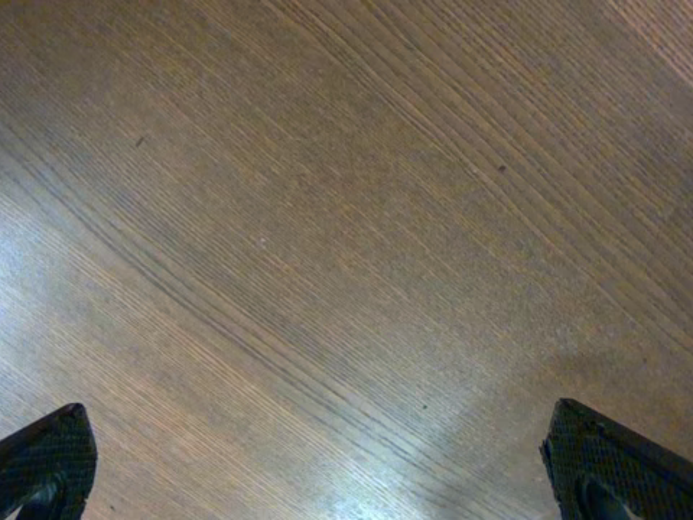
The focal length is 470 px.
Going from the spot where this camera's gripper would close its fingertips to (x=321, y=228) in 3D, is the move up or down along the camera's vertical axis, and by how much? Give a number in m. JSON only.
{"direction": "up", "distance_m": 0.051}

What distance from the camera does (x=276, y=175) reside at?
0.26 metres

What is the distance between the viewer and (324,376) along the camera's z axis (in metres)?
0.28

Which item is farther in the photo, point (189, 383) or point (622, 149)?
point (189, 383)

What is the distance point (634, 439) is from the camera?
0.248 ft

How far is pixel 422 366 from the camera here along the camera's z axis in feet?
0.92

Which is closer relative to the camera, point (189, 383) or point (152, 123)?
point (152, 123)

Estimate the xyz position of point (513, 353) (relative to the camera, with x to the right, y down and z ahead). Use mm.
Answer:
(97, 55, 279)

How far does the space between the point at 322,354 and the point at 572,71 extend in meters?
0.20

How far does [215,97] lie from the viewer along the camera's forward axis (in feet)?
0.82

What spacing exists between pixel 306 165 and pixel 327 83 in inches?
1.73

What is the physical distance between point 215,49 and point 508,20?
151 millimetres

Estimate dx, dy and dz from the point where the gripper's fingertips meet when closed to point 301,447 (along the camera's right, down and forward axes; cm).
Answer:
(-2.4, 8.5, 20.1)

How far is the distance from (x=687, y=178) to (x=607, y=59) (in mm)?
77

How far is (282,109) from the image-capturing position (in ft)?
0.82

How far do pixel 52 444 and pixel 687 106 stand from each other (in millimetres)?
303

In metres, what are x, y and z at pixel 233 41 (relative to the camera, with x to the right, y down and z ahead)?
(-0.060, -0.115, 0.242)

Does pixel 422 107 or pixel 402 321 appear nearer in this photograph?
pixel 422 107

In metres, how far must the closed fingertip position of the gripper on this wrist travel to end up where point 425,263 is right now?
0.18

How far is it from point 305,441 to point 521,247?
17.6cm

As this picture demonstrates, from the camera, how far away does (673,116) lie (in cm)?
24.8

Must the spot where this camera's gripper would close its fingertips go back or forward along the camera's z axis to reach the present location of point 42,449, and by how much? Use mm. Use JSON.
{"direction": "back", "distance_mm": 19}

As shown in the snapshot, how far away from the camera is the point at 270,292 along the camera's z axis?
27.3 cm

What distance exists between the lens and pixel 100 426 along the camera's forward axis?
29.6cm

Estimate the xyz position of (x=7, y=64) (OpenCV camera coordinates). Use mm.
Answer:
(-186, -107, 246)
